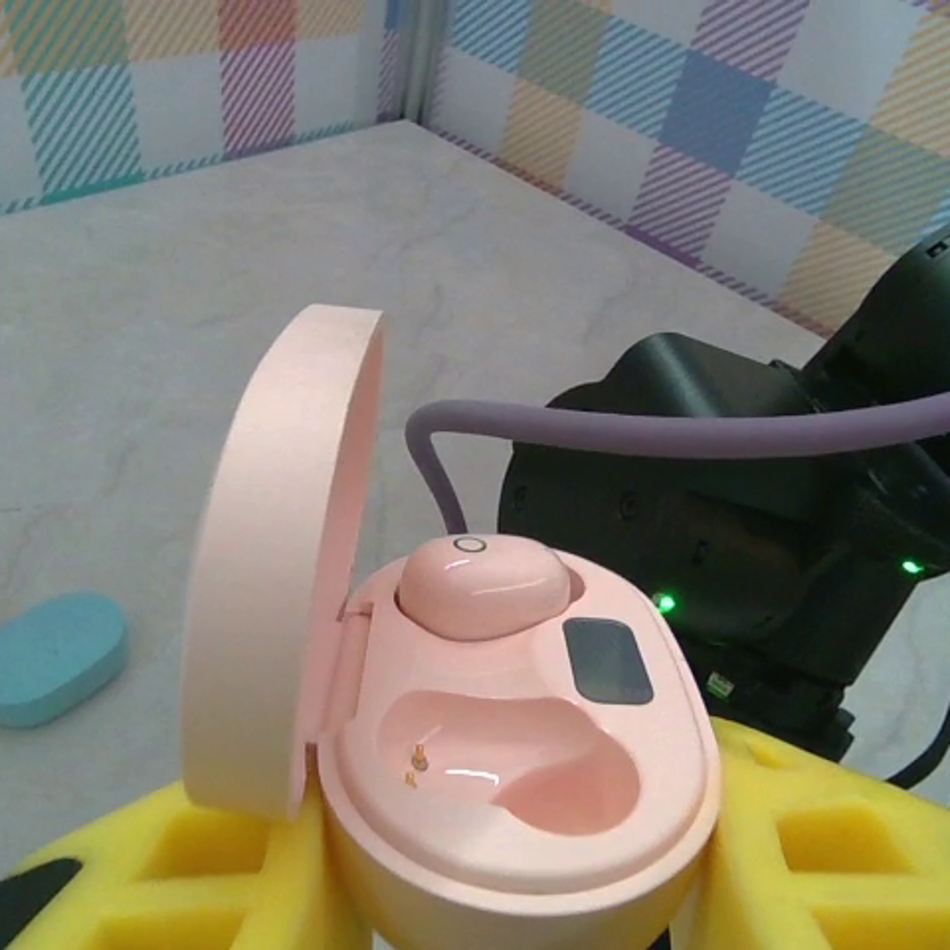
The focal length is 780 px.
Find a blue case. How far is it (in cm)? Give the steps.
Location: (46, 658)
Opposite edges: (22, 612), (78, 705)
Apparent span = sqrt((78 - 22)^2 + (705 - 612)^2) = 109 px
Physical span ≈ 4.5 cm
Depth = focal length * physical span / apparent span = 780 * 4.5 / 109 = 32.2 cm
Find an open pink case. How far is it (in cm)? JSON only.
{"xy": [527, 782], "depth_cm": 7.3}
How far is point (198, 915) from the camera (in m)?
0.056
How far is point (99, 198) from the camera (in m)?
0.601
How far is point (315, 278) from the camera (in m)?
0.589
